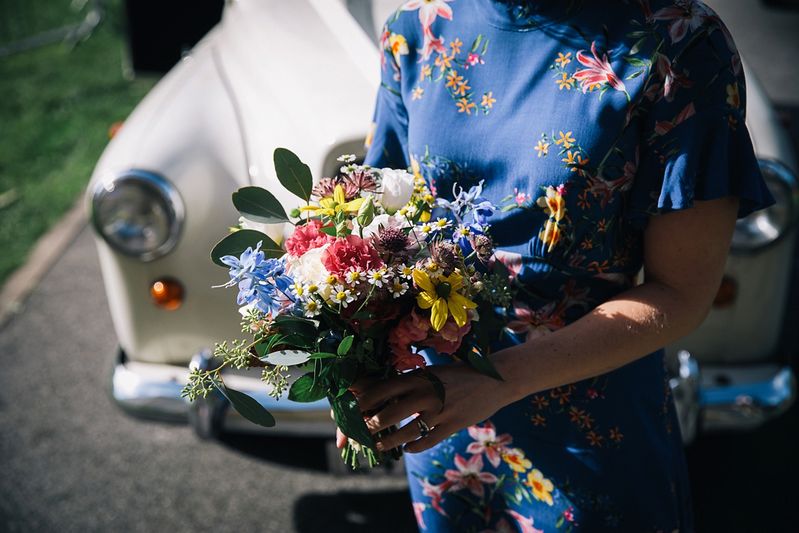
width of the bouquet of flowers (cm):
36
